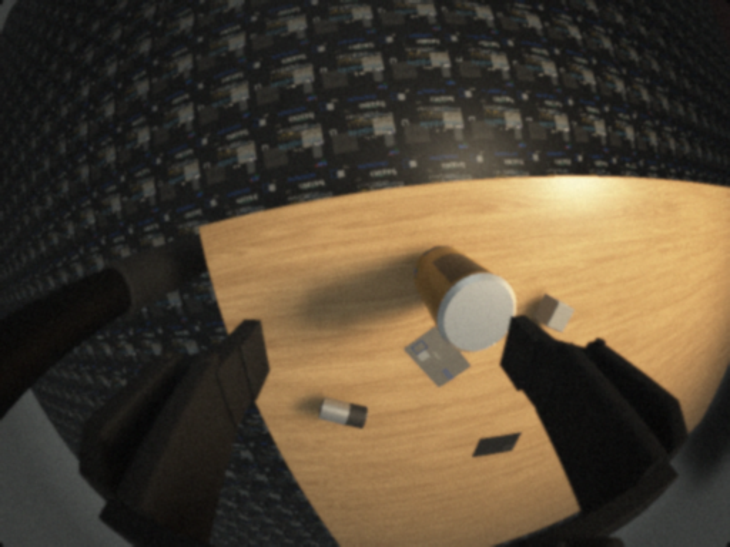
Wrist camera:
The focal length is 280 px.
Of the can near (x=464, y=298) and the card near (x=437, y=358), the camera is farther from the card.
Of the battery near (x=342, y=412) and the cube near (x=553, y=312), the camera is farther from the battery.
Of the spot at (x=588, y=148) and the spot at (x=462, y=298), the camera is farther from the spot at (x=588, y=148).
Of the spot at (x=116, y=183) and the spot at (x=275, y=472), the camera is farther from the spot at (x=275, y=472).
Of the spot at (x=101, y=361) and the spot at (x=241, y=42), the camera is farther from the spot at (x=101, y=361).
